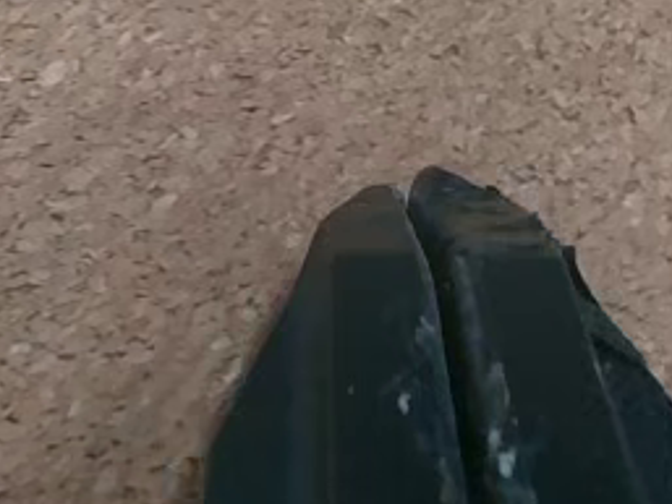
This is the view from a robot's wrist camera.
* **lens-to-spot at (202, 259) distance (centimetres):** 10.3
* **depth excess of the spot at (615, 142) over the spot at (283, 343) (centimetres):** 4.0
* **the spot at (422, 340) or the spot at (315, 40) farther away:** spot at (315, 40)
